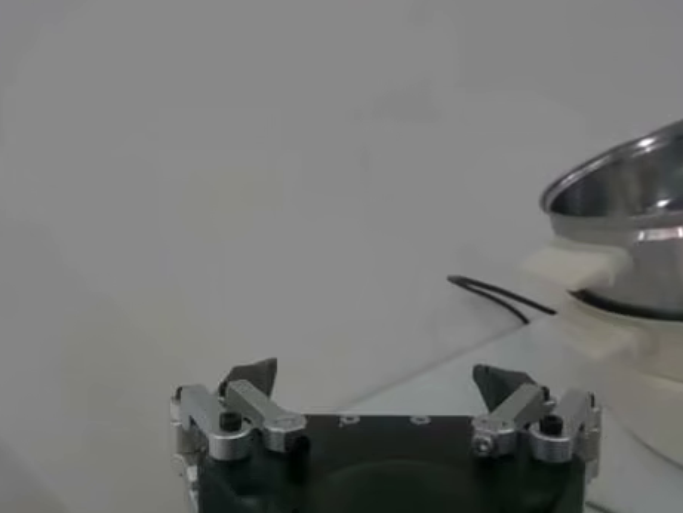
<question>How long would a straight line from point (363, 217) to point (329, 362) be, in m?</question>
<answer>Approximately 0.193 meters.</answer>
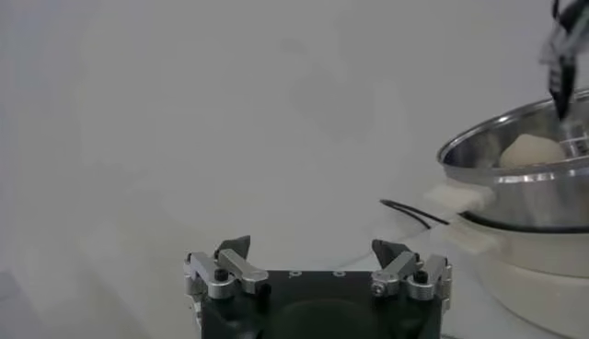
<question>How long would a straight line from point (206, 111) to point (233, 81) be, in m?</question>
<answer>Approximately 0.077 meters.</answer>
